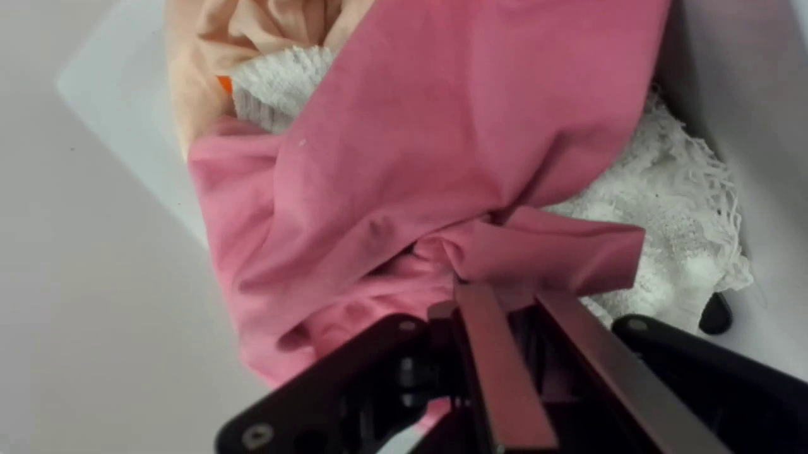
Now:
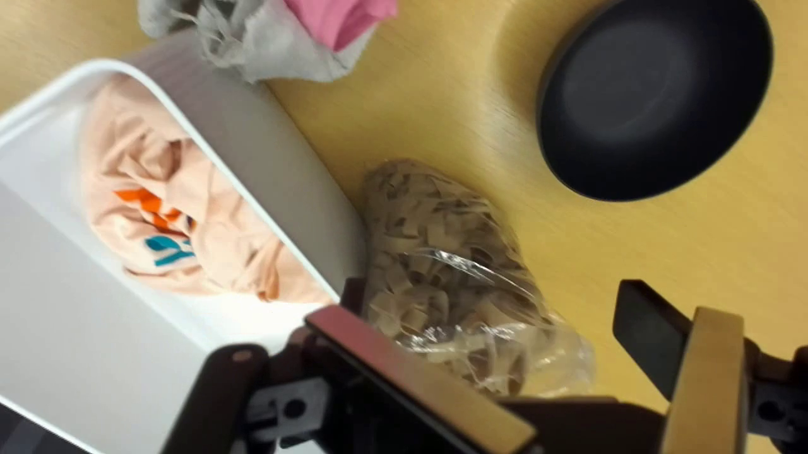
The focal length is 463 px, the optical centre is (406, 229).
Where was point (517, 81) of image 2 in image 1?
out of view
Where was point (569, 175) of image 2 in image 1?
out of view
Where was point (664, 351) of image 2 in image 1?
on the gripper
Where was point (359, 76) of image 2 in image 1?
out of view
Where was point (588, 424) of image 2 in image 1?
on the gripper
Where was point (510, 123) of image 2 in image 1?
out of view
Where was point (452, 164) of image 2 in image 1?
out of view
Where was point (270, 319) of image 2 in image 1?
hidden
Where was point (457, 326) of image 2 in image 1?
out of view
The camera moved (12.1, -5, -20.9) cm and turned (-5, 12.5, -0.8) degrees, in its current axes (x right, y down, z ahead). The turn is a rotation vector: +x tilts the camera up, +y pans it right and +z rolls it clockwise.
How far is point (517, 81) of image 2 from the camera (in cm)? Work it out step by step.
Same point in image 1: out of view, so can't triangulate
Depth ≈ 40.0 cm
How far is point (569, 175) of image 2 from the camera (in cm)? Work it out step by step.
Same point in image 1: out of view, so can't triangulate
Depth ≈ 39.1 cm
